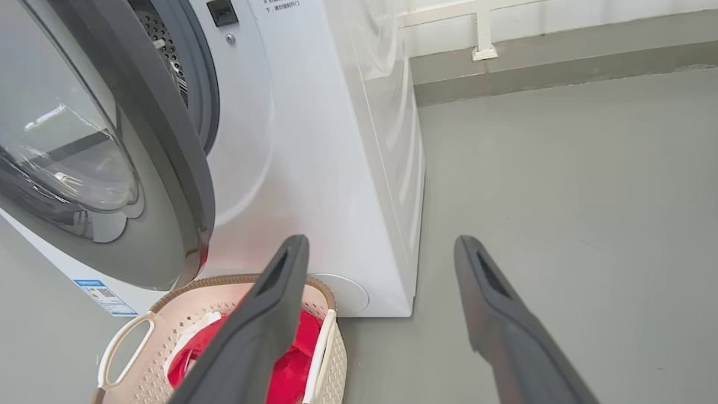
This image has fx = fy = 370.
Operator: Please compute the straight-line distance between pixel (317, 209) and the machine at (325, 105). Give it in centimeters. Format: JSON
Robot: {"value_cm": 14}
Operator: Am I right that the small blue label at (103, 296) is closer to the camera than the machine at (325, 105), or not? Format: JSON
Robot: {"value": false}
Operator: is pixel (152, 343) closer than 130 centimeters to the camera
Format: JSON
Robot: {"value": true}
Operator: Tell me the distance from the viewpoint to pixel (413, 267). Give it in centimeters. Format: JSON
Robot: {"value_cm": 62}
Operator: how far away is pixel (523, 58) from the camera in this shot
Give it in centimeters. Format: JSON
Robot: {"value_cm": 112}
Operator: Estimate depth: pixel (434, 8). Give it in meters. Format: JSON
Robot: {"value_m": 1.14}
